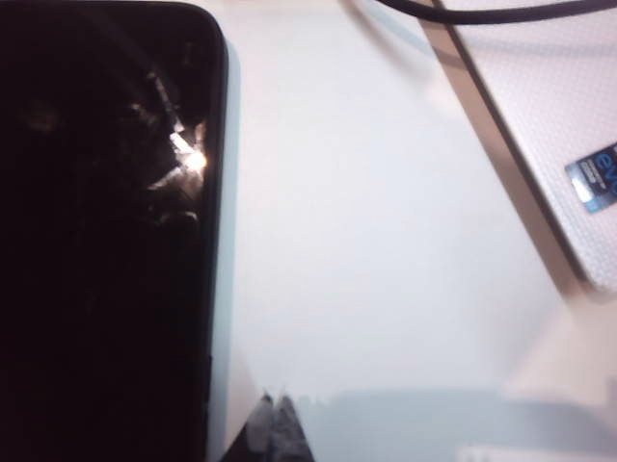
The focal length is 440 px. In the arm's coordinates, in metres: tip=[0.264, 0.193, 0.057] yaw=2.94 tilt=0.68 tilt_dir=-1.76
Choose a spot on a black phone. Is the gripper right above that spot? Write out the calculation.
Black phone: pixel (112, 86)
Going straight down, the gripper lands at: (284, 376)
Offset right in the image ≈ -0.049 m
Offset up in the image ≈ 0.079 m
Image right, in the arm's axes = (cos(yaw), sin(yaw)) = (cos(2.94), sin(2.94)) = (-0.980, 0.200)
Image up, in the arm's axes = (-sin(yaw), cos(yaw)) = (-0.200, -0.980)
Move = offset right × image right + offset up × image up = -0.049 × (-0.980, 0.200) + 0.079 × (-0.200, -0.980) = (0.032, -0.087) m
Goal = tip + move = (0.264, 0.193) + (0.032, -0.087) = (0.296, 0.106) m
Length of the move = √(0.032² + (-0.087)²) = 0.093 m
Lined up (within 0.02 m)? 0.093 ≥ 0.02, so no
